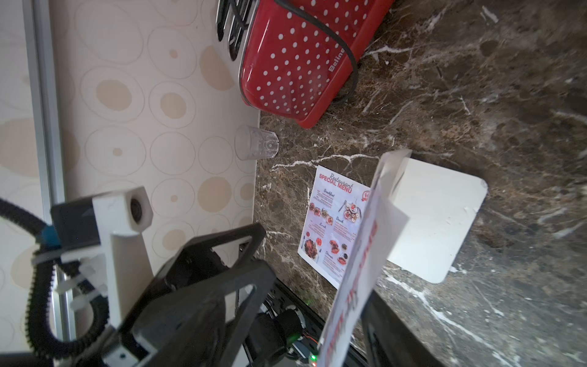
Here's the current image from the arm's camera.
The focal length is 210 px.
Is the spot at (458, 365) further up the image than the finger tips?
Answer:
Nope.
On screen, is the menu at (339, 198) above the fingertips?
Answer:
Yep.
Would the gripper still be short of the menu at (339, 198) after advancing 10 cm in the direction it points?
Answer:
Yep.
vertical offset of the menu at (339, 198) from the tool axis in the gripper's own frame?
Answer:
11.8 cm down.
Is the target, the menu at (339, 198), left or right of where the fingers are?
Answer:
Right.
